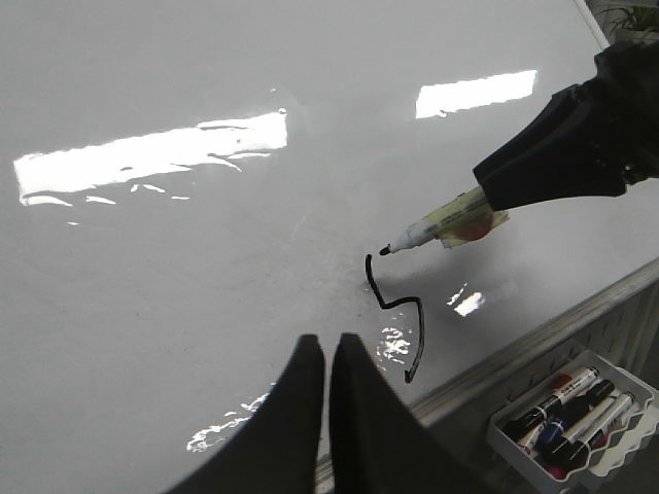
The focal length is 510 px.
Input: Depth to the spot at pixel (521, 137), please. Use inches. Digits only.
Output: 12.4
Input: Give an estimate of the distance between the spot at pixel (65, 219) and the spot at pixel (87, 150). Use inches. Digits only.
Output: 1.6
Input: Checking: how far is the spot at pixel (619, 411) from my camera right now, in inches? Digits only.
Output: 21.7
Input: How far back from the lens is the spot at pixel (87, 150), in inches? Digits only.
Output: 11.3
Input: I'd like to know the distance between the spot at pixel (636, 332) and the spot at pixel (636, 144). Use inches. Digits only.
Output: 20.9
